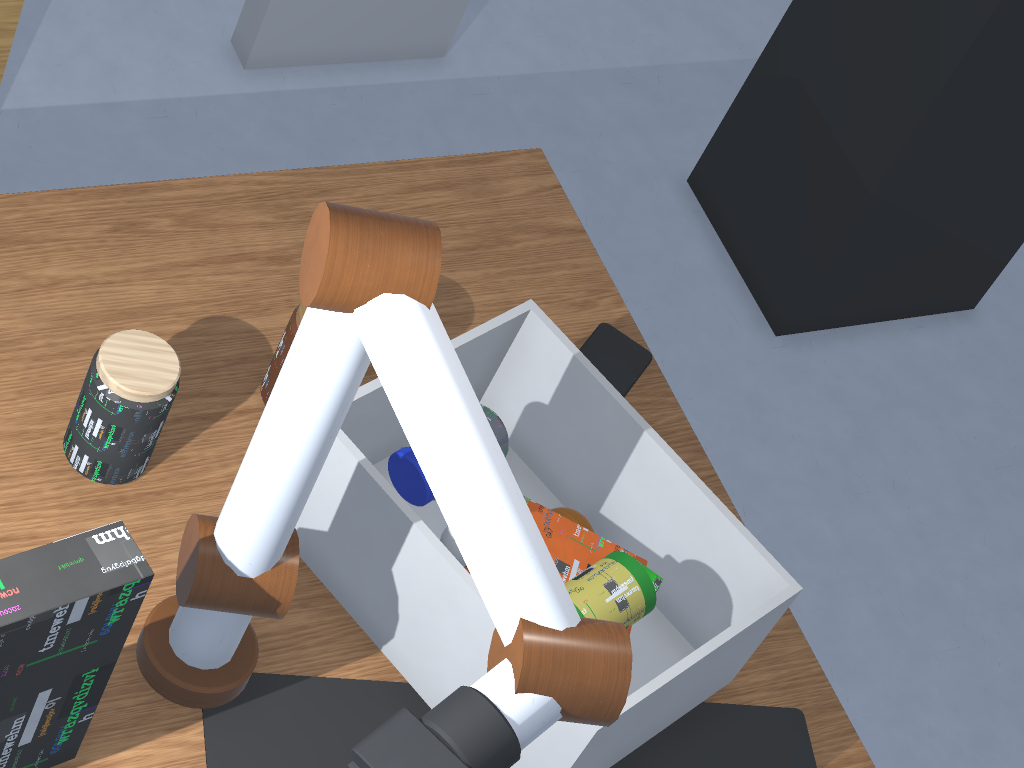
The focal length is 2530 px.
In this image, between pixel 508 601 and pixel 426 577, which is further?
pixel 426 577

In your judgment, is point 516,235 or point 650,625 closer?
point 650,625

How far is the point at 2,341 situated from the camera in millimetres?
2496

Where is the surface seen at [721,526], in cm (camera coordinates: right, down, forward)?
(20.4, 13.8, 245.8)

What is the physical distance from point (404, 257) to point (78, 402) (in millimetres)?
577

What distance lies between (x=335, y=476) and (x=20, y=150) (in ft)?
5.400

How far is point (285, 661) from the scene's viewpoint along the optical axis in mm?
2378

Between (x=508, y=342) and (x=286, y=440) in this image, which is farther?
(x=508, y=342)

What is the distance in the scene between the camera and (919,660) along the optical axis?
150.99 inches

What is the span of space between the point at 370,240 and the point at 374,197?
2.915ft

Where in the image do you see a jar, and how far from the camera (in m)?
(122, 407), 2.338 m

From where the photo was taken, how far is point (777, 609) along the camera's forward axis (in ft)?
7.921

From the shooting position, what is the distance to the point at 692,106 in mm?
4462

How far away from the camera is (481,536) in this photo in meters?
1.938

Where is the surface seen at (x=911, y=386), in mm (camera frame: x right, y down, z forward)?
(665, 4, 4209)

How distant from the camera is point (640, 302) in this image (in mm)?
4107

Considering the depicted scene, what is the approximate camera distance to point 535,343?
2.547m

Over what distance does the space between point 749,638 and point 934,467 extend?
1744 mm
